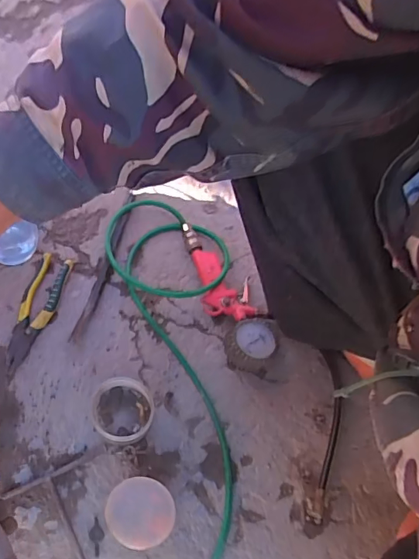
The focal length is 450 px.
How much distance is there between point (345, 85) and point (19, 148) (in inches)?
8.01

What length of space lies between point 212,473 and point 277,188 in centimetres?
37.9

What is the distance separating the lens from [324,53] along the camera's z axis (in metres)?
0.286

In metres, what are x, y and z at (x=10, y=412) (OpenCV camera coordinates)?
(-0.276, 0.186, 0.562)

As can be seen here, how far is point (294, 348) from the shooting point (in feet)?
2.235

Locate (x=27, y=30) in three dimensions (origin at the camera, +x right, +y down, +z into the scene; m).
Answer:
(-0.360, -0.458, 0.935)

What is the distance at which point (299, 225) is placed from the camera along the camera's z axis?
0.401m

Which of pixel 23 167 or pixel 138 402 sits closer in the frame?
pixel 23 167

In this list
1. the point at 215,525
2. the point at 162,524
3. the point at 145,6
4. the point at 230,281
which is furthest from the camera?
the point at 230,281

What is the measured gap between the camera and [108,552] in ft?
1.633

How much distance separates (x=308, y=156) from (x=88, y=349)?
408mm

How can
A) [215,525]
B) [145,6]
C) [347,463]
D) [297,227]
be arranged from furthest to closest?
[347,463] > [215,525] > [297,227] > [145,6]

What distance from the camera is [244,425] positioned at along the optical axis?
0.615 metres

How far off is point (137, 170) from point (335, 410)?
455 mm

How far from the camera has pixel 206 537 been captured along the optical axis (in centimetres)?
52.9

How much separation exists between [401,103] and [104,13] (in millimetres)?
185

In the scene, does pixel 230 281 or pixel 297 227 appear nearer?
pixel 297 227

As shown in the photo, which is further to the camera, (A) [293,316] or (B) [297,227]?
(A) [293,316]

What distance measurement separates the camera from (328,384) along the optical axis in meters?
0.668

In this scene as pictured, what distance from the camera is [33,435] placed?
1.814ft

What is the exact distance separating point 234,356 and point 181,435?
0.131 meters

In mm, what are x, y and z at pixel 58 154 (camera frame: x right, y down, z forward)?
(-108, -83, 326)

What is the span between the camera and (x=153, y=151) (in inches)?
13.55
